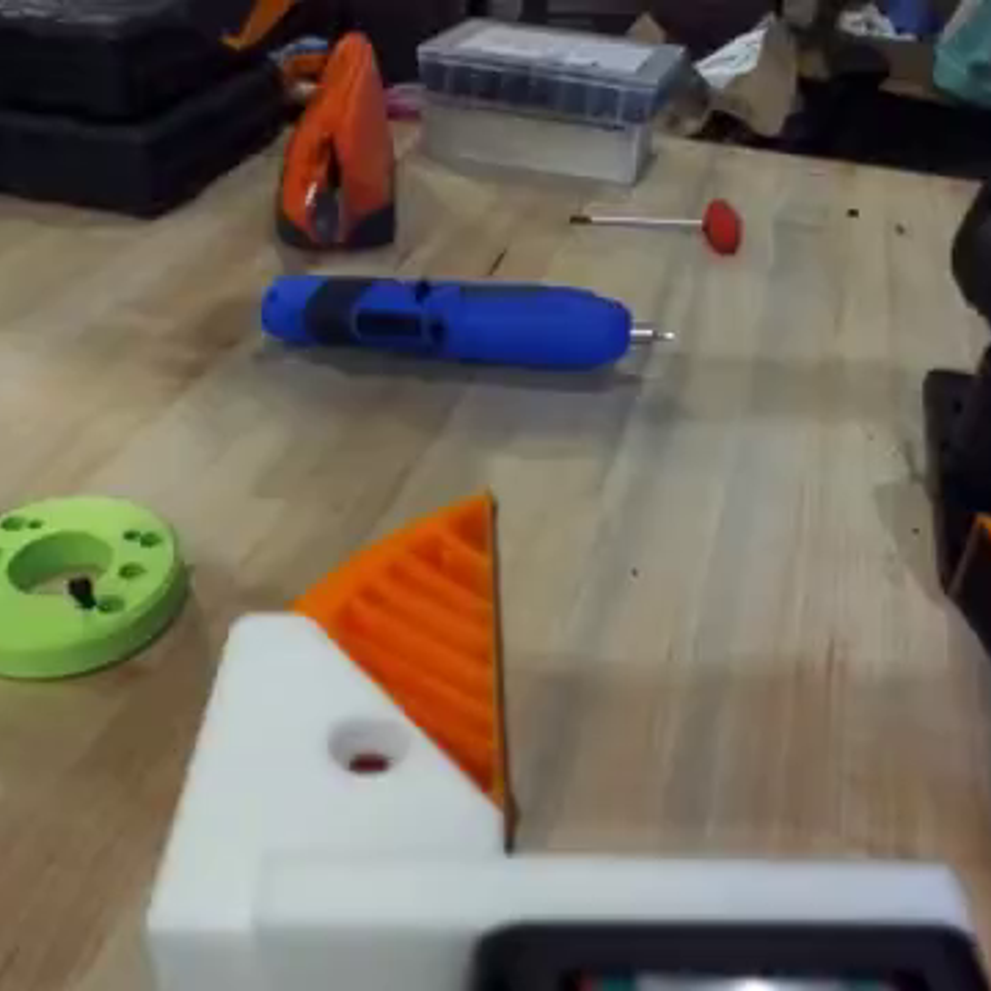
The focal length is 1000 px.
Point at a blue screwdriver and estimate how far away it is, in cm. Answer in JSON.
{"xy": [518, 326], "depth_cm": 53.8}
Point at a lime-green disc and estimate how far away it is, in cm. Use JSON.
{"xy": [37, 631], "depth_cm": 35.7}
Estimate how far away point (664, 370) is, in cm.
57.6
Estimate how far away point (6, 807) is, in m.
0.322
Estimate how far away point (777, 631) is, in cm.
40.8
